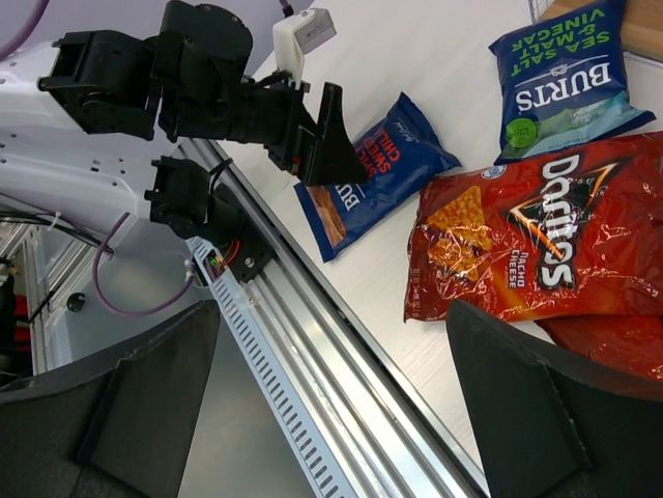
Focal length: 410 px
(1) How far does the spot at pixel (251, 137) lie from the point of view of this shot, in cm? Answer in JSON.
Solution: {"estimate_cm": 39.8}
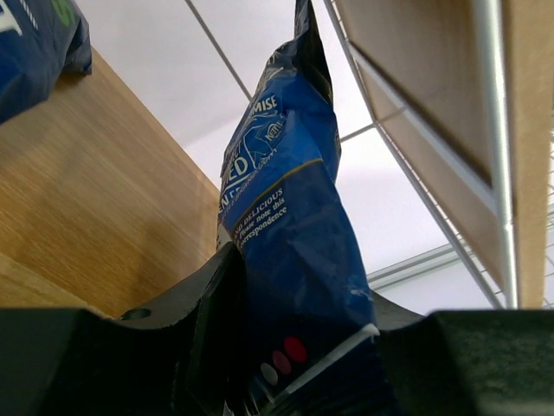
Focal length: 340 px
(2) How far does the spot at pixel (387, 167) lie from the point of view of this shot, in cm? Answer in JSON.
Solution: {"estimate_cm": 50.3}
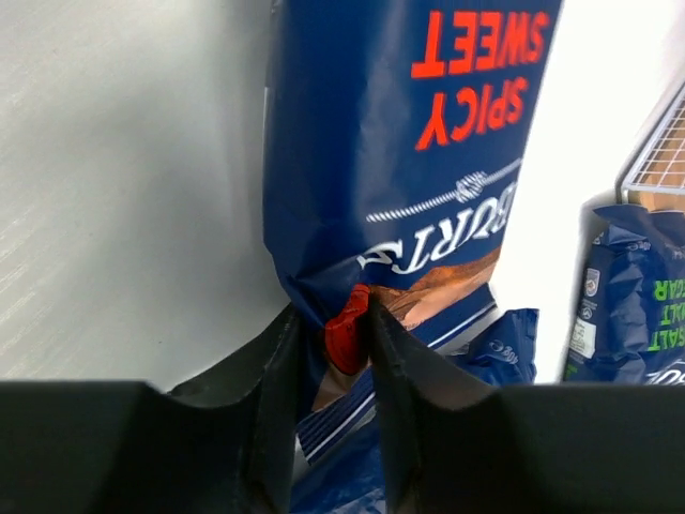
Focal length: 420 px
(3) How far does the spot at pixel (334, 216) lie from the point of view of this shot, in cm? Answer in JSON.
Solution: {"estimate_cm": 10.2}
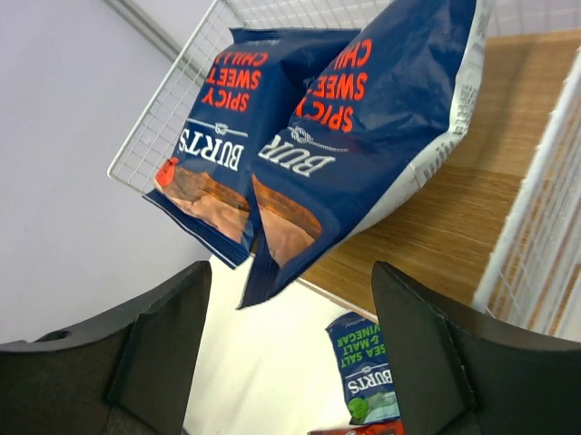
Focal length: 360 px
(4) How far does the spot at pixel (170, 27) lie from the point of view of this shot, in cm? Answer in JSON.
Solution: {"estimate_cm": 70.2}
